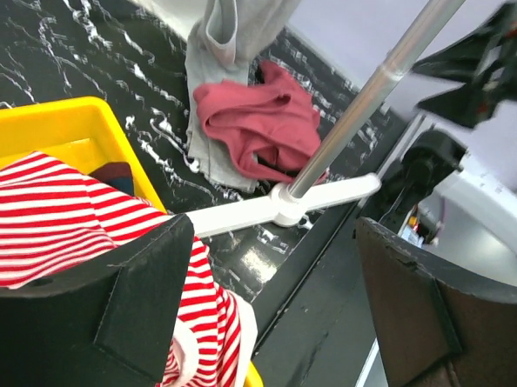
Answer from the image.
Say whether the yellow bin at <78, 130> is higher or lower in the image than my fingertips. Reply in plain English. In the image, the yellow bin at <78, 130> appears higher than the fingertips.
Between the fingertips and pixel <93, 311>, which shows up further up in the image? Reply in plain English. The fingertips are further up in the image.
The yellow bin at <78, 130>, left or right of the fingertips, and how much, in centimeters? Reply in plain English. Lining my fingers up with the yellow bin takes a sideways move of 24.1 cm left.
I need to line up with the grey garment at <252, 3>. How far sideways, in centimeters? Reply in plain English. Measured sideways from the fingers, the position of the grey garment at <252, 3> is 3.6 cm left.
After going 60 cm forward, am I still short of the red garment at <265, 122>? No
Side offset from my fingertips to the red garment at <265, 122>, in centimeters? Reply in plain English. Seen from the wrist camera, the red garment at <265, 122> is offset from the fingertips by 2.0 cm left.
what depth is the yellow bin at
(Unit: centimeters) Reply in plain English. The depth of the yellow bin is 40.4 cm.
